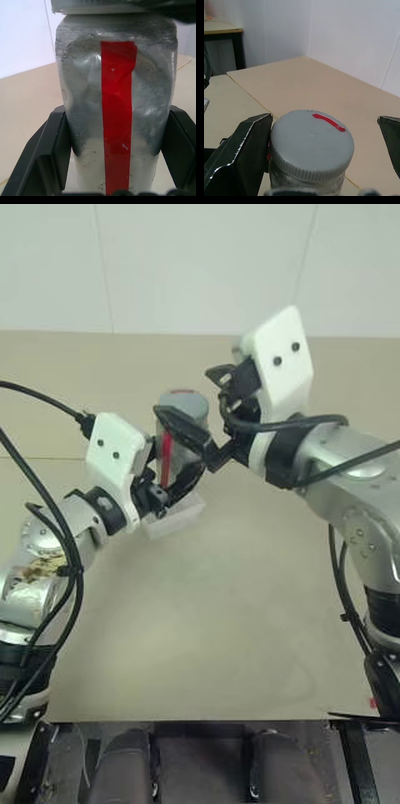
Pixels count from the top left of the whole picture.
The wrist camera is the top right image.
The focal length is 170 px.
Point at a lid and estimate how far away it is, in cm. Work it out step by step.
Position in the image: (312, 145)
Edge pixels: (270, 145), (354, 145)
Size in the image = 354 − 270 = 84 px
Physical size ≈ 4.0 cm
Distance = focal length × physical size ÷ size in the image = 170 × 4.0 ÷ 84 = 8.1 cm
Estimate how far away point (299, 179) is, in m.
0.070
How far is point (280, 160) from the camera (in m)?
0.072
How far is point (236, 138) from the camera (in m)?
0.064
